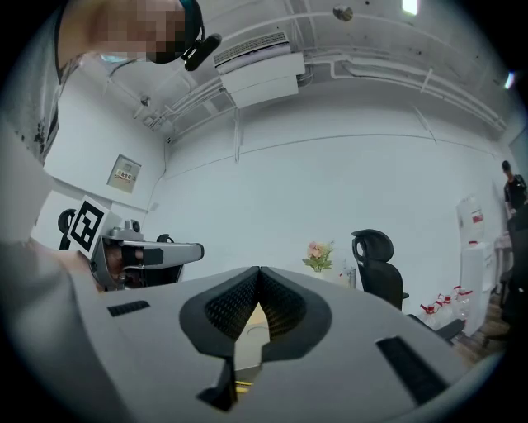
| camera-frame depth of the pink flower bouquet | 52.5cm |
